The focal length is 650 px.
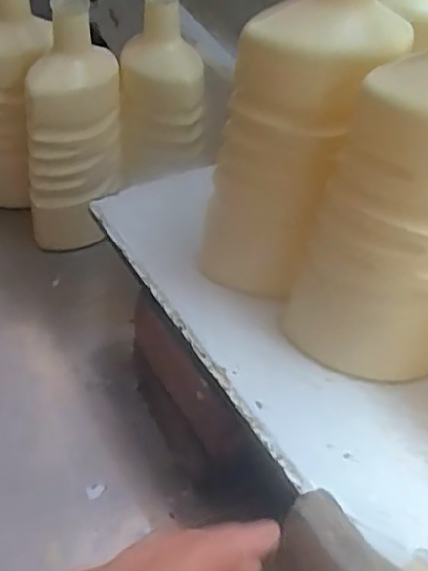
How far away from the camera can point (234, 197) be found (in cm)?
40.3

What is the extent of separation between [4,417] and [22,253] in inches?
7.15

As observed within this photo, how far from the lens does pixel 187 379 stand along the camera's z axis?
1.362ft

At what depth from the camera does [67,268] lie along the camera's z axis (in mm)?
606

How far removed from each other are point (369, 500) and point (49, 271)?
366 mm

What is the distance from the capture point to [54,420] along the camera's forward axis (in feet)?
1.605

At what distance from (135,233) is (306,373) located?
0.513 feet

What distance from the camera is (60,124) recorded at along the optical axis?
52.7 centimetres

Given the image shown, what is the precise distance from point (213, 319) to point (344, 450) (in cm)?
11.4

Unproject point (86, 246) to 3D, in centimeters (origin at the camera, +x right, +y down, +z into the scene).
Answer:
(-12.4, -3.7, 62.5)

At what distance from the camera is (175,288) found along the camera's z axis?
43.7 centimetres

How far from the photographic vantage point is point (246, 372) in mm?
394

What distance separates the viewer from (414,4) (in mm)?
386

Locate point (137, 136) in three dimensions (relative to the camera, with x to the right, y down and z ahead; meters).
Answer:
(-0.070, -0.136, 0.585)

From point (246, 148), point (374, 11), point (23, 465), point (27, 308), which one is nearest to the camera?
point (374, 11)

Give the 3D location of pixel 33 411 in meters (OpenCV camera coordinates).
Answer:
(-0.137, 0.095, 0.492)

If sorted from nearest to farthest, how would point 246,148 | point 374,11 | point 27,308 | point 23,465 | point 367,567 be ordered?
point 367,567 < point 374,11 < point 246,148 < point 23,465 < point 27,308

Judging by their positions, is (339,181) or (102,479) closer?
(339,181)

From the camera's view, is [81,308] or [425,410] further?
[81,308]

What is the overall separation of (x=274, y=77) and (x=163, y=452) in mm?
288

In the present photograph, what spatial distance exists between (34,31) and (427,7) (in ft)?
1.070

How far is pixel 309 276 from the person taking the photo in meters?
0.381

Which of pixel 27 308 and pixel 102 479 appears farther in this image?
pixel 27 308
